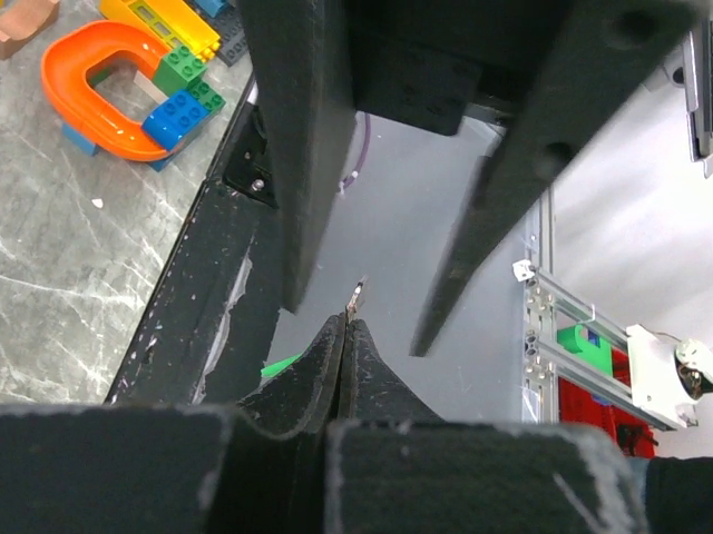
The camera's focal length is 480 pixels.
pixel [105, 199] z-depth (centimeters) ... 43.5
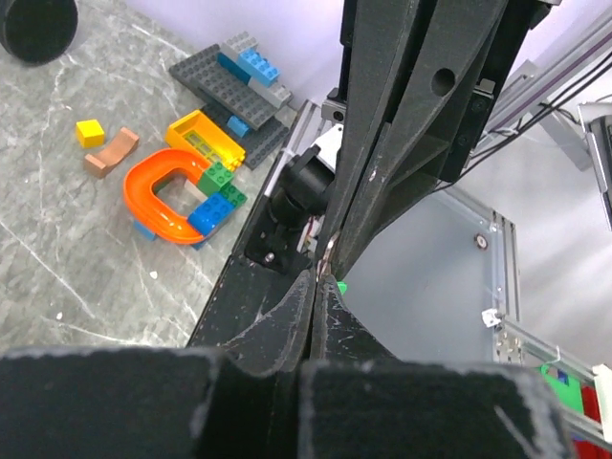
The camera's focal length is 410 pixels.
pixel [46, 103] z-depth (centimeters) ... 56.8
